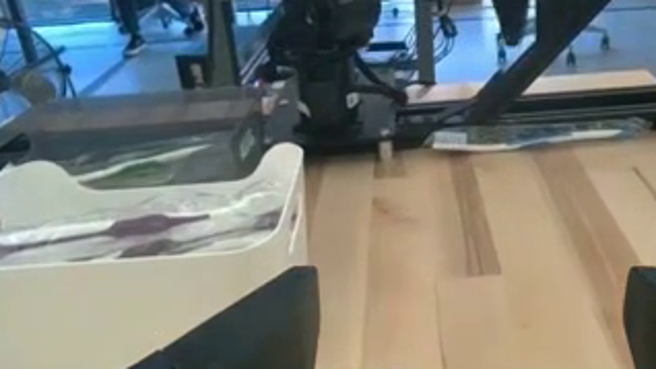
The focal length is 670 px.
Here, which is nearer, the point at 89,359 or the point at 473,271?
the point at 89,359

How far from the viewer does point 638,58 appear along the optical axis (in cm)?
316.0

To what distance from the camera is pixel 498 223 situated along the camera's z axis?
0.48 metres

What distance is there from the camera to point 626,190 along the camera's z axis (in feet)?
1.62

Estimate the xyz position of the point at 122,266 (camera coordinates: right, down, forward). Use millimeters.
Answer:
(-96, 39, 336)

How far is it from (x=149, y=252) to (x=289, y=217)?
3.14 inches

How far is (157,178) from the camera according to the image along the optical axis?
489 millimetres

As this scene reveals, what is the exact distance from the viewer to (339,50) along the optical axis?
1.963 ft

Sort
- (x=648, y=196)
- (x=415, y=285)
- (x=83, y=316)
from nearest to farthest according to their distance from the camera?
(x=83, y=316) < (x=415, y=285) < (x=648, y=196)

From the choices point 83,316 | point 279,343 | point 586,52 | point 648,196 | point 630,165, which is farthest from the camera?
point 586,52

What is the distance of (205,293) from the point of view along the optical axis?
0.34 m

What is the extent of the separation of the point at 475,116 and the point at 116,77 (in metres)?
3.19

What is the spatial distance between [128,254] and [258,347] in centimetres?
32.1

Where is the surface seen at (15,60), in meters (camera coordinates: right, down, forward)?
(-1.461, -0.587, 3.383)

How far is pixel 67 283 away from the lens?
34.3 cm

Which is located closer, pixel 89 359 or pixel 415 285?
pixel 89 359

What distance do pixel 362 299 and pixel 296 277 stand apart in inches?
12.74

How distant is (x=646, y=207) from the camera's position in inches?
18.42

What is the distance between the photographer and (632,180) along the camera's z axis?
50.7cm

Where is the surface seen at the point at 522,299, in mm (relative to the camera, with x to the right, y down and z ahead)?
(118, 70, 392)

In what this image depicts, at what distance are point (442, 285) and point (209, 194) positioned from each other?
15.9cm

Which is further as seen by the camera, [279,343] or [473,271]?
[473,271]

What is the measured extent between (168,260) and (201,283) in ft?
0.06
